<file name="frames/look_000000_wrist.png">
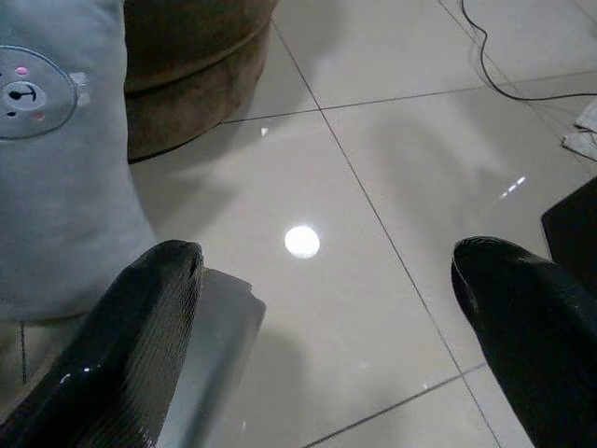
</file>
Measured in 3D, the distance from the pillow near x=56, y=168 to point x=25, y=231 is 3.0in.
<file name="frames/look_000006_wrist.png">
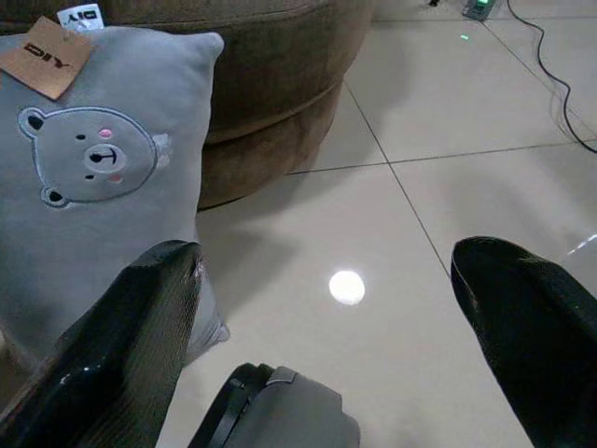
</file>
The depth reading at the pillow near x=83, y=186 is 11.1in.
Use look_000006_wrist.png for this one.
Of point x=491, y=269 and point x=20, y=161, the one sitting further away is point x=20, y=161.
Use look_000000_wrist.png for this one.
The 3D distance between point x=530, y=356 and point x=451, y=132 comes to 36.4in.
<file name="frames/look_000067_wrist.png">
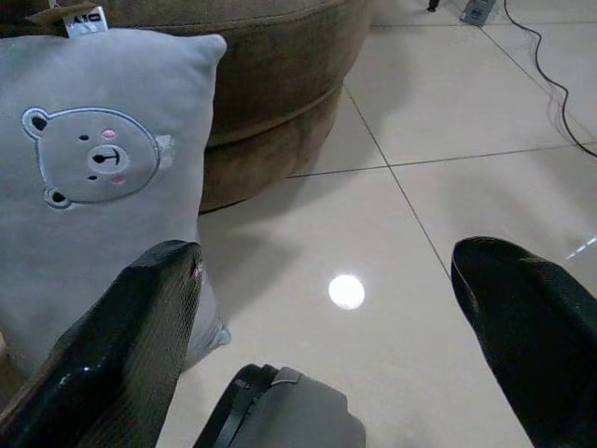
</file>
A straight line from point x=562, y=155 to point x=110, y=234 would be 39.2in long.
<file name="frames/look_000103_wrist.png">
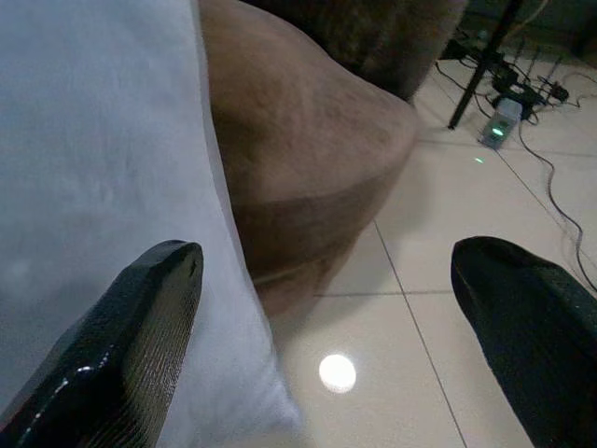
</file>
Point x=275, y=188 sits 14.5in from the camera.
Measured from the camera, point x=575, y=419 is 2.5in away.
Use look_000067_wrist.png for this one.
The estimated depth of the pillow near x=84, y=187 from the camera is 11.0in.
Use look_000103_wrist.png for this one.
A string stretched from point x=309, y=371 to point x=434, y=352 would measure 9.8in.
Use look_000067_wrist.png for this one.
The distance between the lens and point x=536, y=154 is 35.2in.
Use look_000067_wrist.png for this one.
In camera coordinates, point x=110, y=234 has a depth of 12.8in.
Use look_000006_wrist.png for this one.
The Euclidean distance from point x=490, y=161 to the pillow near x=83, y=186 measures 32.9in.
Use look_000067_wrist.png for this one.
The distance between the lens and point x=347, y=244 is 26.8in.
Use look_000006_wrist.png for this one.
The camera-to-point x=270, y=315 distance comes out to 22.9in.
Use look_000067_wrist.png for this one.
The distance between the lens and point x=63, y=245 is 12.1in.
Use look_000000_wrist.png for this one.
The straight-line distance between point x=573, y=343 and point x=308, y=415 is 21.5in.
